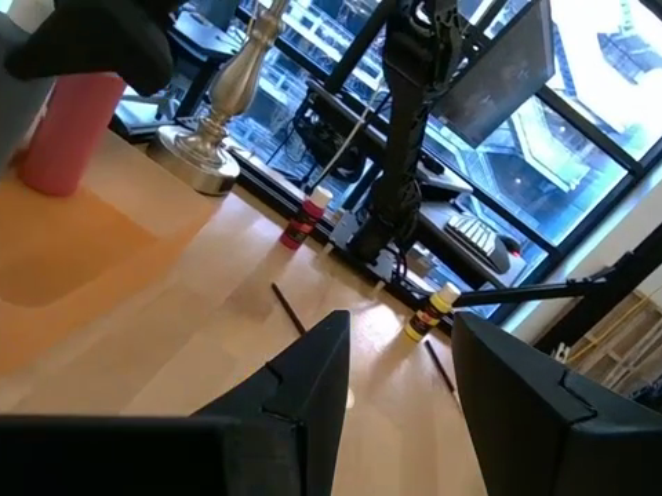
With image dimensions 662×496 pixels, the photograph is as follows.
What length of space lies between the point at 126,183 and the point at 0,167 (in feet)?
0.601

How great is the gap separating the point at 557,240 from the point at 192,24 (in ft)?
9.780

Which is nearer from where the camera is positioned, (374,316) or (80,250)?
(80,250)

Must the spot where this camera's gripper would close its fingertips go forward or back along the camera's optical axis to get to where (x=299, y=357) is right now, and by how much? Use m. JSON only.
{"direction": "back", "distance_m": 0.031}

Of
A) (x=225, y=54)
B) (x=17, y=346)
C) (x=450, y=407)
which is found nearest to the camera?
(x=17, y=346)

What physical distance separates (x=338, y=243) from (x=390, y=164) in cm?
16.6

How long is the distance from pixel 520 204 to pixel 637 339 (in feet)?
4.546

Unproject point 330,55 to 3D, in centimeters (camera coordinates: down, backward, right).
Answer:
(-135.9, -316.5, -0.1)

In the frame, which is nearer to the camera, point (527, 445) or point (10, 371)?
point (527, 445)

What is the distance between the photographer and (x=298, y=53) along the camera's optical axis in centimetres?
320.7

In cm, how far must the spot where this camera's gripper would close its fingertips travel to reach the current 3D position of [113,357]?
29.9

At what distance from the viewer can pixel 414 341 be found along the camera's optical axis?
0.669 metres

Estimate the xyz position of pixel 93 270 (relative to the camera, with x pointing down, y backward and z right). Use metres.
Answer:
(0.020, -0.399, -0.206)

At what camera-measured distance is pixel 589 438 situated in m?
0.052

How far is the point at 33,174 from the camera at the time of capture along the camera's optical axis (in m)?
0.431

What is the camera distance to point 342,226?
821 millimetres

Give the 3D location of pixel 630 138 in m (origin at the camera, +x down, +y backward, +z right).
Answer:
(-0.816, -3.165, 2.229)

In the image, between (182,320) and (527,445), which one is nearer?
(527,445)

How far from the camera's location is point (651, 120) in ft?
10.167

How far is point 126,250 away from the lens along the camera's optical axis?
44.8 cm

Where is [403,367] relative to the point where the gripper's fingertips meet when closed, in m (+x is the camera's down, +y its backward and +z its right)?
(0.138, -0.478, 0.080)

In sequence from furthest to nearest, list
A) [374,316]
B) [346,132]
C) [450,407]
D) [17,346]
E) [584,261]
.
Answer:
[584,261], [346,132], [374,316], [450,407], [17,346]

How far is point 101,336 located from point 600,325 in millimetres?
3785

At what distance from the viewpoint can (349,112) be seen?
1.210 m

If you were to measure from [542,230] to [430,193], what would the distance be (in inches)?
102.20

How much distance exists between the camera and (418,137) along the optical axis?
2.001ft

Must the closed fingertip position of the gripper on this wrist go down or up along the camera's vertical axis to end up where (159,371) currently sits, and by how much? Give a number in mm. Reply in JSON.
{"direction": "down", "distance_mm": 76}
